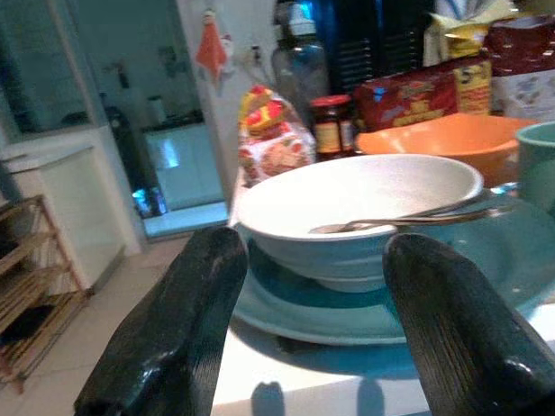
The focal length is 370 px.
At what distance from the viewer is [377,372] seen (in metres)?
0.18

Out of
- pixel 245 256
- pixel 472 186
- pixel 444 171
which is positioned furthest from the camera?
pixel 444 171

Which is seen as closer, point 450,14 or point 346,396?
point 346,396

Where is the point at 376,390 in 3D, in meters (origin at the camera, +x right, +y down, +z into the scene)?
(0.051, 0.094, 0.185)

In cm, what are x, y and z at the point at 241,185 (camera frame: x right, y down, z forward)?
(-5.7, -3.6, 56.8)

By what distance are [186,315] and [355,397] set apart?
15.6 centimetres

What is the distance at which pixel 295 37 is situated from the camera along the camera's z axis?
568 millimetres

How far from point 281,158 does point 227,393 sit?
0.35 m

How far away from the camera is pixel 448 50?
59.8 centimetres

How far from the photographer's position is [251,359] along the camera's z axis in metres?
0.21

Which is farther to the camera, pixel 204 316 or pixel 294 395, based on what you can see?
pixel 294 395

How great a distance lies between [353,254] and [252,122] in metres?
0.35

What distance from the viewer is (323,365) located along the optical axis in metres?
0.20

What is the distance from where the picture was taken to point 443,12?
669mm

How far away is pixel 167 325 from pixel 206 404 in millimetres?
24

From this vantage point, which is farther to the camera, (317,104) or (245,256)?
(317,104)

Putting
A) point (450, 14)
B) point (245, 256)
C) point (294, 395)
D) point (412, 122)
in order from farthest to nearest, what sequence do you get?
point (450, 14) → point (412, 122) → point (294, 395) → point (245, 256)

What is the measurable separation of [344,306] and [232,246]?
0.15 meters

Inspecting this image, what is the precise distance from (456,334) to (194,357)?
0.05 meters

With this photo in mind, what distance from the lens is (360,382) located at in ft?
0.61

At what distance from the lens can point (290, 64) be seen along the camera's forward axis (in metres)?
0.58

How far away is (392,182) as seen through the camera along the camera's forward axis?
11.51 inches

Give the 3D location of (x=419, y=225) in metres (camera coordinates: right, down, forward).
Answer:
(0.063, 0.008, 0.162)
